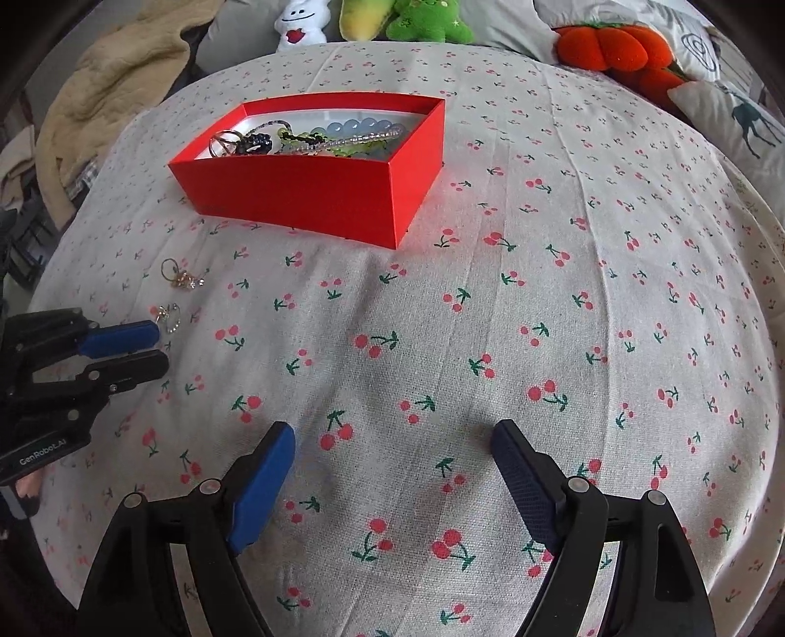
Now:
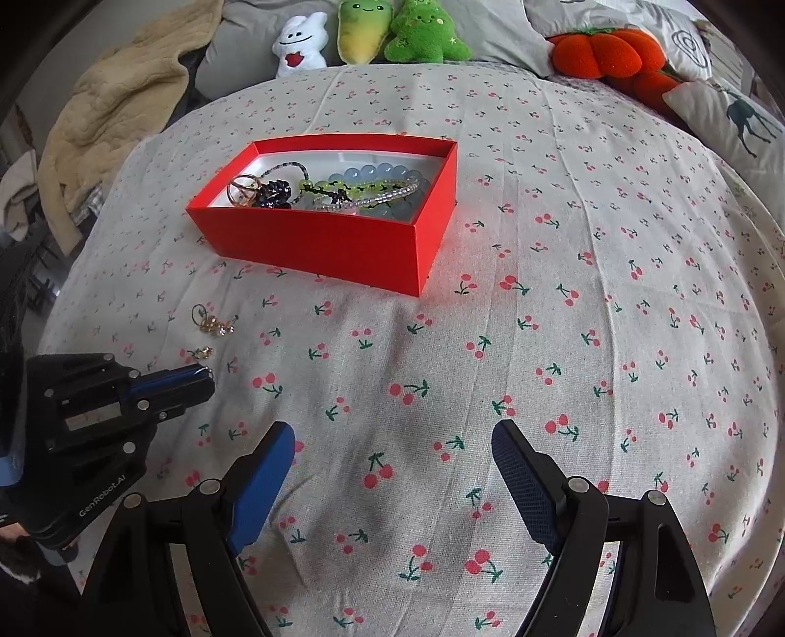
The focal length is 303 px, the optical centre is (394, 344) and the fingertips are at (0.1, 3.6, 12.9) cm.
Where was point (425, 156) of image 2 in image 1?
[411, 113]
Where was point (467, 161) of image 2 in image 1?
[458, 127]
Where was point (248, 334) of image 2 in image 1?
[217, 287]
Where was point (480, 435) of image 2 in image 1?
[454, 396]
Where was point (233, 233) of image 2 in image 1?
[211, 186]
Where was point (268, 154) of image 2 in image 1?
[255, 115]
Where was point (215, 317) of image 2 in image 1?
[187, 272]
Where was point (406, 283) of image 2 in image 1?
[382, 234]
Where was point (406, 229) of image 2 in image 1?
[380, 167]
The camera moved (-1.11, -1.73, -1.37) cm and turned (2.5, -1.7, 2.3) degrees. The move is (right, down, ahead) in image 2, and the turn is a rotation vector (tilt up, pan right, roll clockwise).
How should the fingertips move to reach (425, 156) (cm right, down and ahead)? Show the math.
Match in image 1: (411, 113)
Lens distortion: too large to triangulate
Depth ≈ 17.5 cm
Right of the camera ≈ 2.1 cm
Down from the camera ≈ -12.7 cm
Offset = (right, down, depth) - fingertips = (2.1, -12.7, 17.5) - (0.1, 3.6, 12.9) = (2.0, -16.3, 4.6) cm
Would closing now pinch that exact spot? no
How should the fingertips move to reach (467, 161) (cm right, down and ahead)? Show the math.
Match in image 1: (458, 127)
Lens distortion: too large to triangulate
Depth ≈ 22.0 cm
Right of the camera ≈ 6.3 cm
Down from the camera ≈ -15.8 cm
Offset = (right, down, depth) - fingertips = (6.3, -15.8, 22.0) - (0.1, 3.6, 12.9) = (6.2, -19.4, 9.1) cm
Would closing now pinch that exact spot? no
